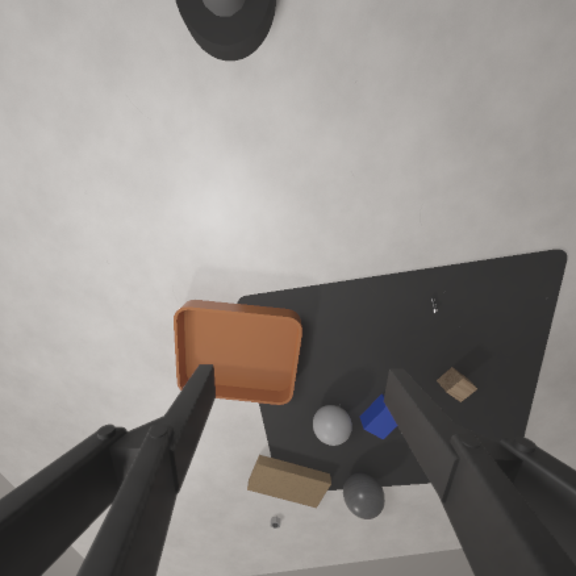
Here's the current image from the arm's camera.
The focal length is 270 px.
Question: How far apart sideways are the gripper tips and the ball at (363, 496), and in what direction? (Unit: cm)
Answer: Estimate: 12.4cm right.

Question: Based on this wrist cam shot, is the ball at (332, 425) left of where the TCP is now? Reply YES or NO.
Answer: NO

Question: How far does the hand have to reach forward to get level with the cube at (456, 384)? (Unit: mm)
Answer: Roughly 219mm ahead of the tips.

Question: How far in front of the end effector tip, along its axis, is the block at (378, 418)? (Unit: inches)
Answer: The block at (378, 418) is 8.8in ahead.

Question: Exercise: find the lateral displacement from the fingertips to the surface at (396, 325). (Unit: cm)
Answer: Close to 14.8cm right.

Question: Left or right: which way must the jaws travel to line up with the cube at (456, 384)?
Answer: Right, that's it.

